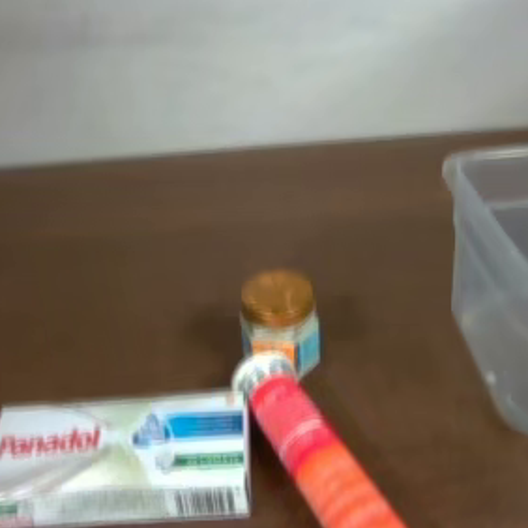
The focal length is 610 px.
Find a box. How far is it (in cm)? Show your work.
Pixel: (128, 461)
Endpoints: (107, 401), (115, 522)
Apparent size = √((115 - 107)² + (522 - 401)²) = 121 px
True size ≈ 5.5 cm
Distance = focal length × true size / apparent size = 610 × 5.5 / 121 = 27.7 cm
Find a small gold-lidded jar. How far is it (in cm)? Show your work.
Pixel: (281, 330)
Endpoints: (242, 322), (317, 322)
Apparent size = 317 - 242 = 75 px
True size ≈ 4.0 cm
Distance = focal length × true size / apparent size = 610 × 4.0 / 75 = 32.5 cm
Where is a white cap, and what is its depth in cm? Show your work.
Pixel: (264, 366)
Endpoints: (232, 380), (288, 360)
Apparent size = √((288 - 232)² + (380 - 360)²) = 59 px
True size ≈ 3.0 cm
Distance = focal length × true size / apparent size = 610 × 3.0 / 59 = 31.0 cm
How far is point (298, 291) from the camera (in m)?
0.330
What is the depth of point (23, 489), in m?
0.259
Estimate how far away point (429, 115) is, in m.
0.623
